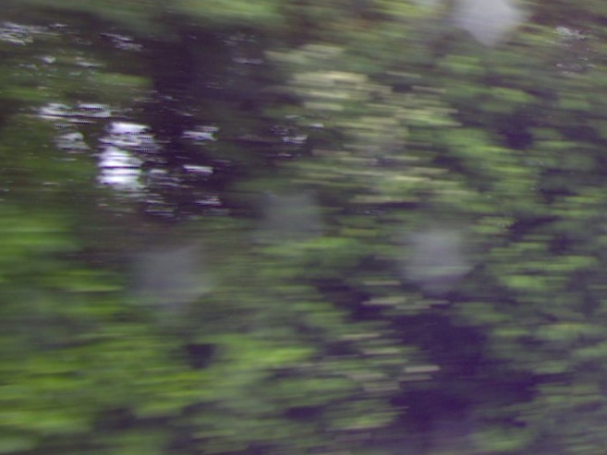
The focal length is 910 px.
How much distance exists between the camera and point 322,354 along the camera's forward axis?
4.29 meters

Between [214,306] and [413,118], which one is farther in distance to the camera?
[413,118]

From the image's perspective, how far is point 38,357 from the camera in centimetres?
408

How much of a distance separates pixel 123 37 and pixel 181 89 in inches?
49.1

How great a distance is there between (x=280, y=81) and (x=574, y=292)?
5.96 ft

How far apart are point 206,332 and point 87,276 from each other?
54 centimetres

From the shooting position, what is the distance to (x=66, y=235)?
4.16 metres

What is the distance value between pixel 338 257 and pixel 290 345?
43 centimetres

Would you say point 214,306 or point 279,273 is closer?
point 214,306

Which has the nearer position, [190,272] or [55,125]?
[55,125]

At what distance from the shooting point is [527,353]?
4590 mm

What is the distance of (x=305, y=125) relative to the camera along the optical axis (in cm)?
457

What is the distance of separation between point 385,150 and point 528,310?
1061 millimetres

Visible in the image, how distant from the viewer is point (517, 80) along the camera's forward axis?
180 inches

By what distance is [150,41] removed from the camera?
4.09m

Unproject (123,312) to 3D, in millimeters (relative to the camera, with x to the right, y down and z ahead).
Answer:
(-735, 349, 4228)

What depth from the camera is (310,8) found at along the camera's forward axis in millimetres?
4598

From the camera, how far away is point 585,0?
506 centimetres

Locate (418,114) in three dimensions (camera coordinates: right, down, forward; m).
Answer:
(0.55, -0.52, 4.37)

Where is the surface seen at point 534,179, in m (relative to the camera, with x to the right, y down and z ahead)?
(1.20, -0.24, 4.67)

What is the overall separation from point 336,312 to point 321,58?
1171 mm
